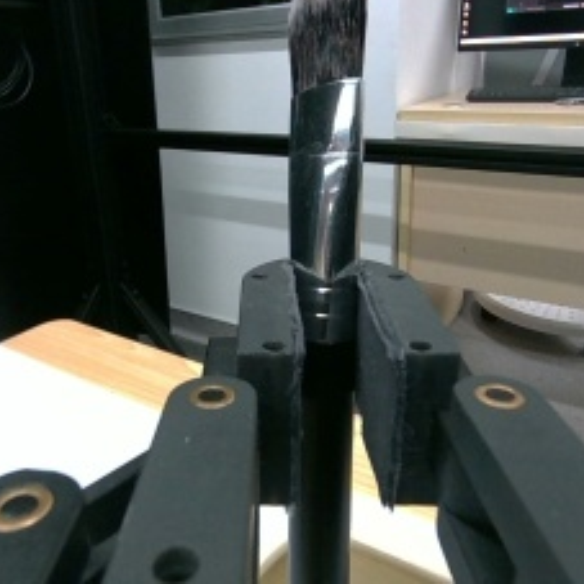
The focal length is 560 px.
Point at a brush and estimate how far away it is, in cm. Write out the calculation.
Location: (335, 9)
Endpoints: (292, 154), (361, 154)
Span in the image = 361 - 292 = 69 px
Real span ≈ 1.0 cm
Depth = focal length · real span / span in the image = 560 · 1.0 / 69 = 8.1 cm
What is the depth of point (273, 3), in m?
1.37
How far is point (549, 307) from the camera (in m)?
1.68
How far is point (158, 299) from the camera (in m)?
1.72
